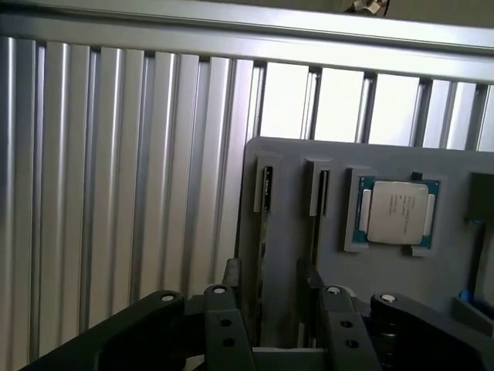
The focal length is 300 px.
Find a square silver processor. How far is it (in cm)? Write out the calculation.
Pixel: (398, 204)
Opposite edges: (394, 243), (401, 183)
Apparent span = sqrt((401 - 394)^2 + (243 - 183)^2) = 60 px
Real span: about 4.2 cm
Distance = focal length * real span / apparent span = 300 * 4.2 / 60 = 21.0 cm
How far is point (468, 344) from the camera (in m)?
0.076
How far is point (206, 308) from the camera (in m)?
0.097
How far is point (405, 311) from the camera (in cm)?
9.3
